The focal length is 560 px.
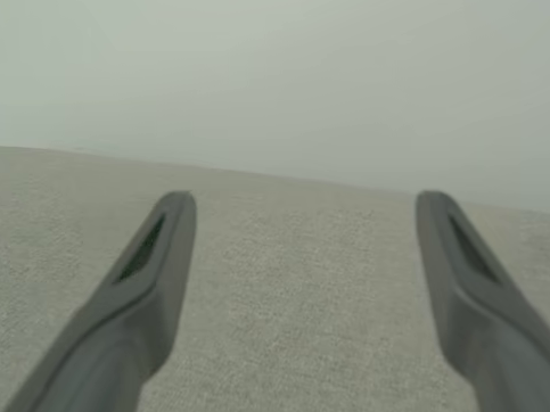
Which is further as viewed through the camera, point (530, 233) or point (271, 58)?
point (271, 58)

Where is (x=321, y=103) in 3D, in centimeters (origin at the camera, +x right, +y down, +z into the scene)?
(5.8, -12.9, 68.2)

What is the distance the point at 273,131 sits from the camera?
2.400 ft

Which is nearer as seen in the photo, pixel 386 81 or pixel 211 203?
pixel 211 203

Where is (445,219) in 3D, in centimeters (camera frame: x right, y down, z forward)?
(2.9, 0.2, 9.5)

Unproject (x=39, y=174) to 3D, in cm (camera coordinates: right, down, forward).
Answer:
(-23.5, -3.2, 56.1)

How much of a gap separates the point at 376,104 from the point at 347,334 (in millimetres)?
401

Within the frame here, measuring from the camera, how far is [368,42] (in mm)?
621

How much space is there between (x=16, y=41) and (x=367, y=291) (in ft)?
2.48

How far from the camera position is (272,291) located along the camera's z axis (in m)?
0.35

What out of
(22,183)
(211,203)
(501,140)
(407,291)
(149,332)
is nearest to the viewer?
(149,332)

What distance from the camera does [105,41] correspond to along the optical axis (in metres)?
0.78

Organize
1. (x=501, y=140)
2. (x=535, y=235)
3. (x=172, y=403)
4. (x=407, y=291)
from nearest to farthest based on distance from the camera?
(x=172, y=403) < (x=407, y=291) < (x=535, y=235) < (x=501, y=140)

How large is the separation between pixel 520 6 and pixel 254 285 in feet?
1.33

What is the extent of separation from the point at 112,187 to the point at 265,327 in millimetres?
262

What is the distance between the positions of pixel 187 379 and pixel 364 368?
3.59 inches

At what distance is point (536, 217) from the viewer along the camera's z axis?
1.428 ft

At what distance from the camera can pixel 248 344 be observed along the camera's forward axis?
309mm

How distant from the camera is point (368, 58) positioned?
2.067 ft

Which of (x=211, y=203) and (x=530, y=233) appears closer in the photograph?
(x=530, y=233)

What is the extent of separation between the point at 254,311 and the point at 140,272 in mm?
248

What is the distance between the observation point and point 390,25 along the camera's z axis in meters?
0.60

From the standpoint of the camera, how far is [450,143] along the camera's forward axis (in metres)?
0.63
